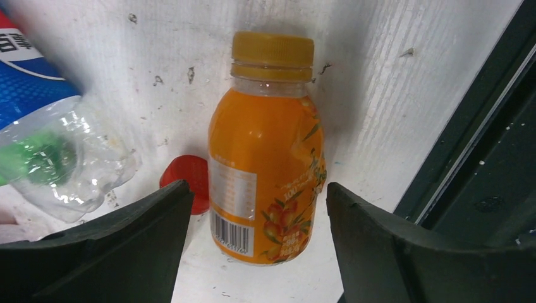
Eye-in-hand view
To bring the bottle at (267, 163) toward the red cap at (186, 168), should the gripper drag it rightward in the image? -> no
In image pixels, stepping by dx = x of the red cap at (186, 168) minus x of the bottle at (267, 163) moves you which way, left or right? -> left
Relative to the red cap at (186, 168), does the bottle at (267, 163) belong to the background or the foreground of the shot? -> the foreground
